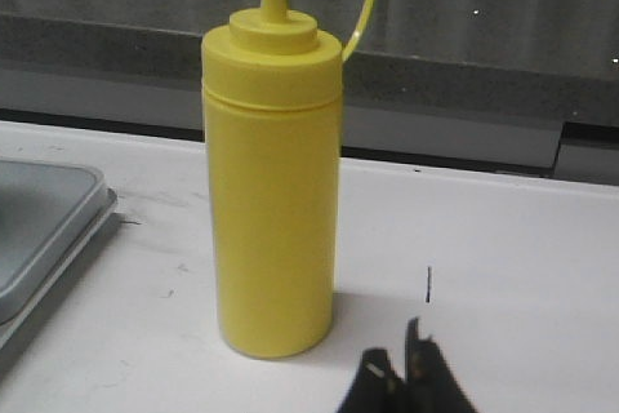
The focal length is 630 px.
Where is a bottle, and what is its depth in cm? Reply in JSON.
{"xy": [272, 69], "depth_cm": 25.5}
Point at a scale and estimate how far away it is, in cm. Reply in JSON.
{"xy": [52, 207], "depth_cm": 38.2}
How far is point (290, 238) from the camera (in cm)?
29.8
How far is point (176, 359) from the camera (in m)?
0.332
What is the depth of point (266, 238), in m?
0.293
